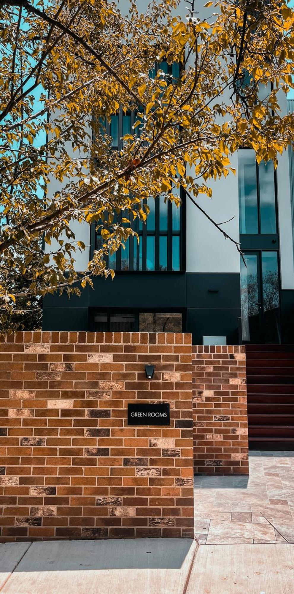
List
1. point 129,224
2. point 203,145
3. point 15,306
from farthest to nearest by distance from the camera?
point 129,224, point 15,306, point 203,145

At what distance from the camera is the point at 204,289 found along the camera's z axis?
12555mm

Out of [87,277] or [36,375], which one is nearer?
[36,375]

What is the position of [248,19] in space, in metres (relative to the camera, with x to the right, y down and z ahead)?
(0.74, -2.02, 3.41)

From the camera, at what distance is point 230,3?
3363mm

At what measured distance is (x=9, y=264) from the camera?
11.9ft

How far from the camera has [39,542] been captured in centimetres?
400

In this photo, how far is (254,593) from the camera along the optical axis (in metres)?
3.22

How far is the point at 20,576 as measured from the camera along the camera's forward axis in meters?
3.41

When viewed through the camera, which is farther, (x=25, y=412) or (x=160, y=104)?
(x=25, y=412)

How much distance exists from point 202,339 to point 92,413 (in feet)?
27.7

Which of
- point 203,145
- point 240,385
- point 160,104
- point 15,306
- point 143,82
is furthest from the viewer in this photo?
point 15,306

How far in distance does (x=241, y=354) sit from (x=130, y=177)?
159 inches

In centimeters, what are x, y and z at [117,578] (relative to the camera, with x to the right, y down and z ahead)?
(-22, 205, 340)

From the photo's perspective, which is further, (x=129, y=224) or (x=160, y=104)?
(x=129, y=224)

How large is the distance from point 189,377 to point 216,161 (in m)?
1.92

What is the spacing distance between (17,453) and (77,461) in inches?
21.3

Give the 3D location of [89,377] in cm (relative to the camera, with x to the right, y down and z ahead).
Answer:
(-53, 74, 427)

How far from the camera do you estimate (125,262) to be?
12836mm

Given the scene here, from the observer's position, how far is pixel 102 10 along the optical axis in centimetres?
436

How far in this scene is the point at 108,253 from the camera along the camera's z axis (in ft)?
17.1

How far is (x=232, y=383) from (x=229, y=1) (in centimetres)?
507

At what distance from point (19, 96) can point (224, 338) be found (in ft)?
30.0
